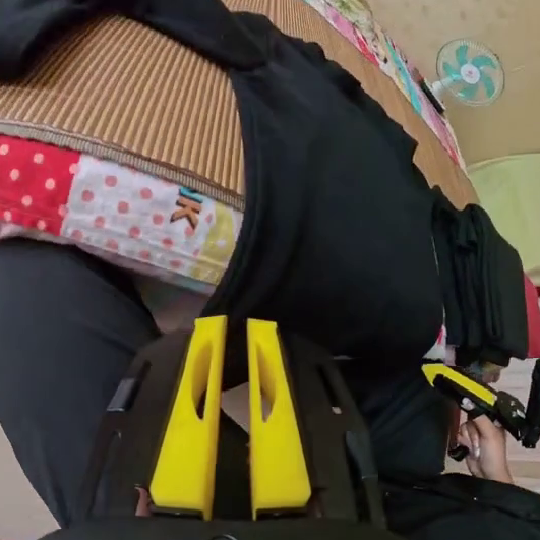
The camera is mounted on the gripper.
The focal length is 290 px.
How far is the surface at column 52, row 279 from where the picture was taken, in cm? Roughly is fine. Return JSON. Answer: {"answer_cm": 17}
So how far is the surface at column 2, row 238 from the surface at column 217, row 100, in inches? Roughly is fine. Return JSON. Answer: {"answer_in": 10}
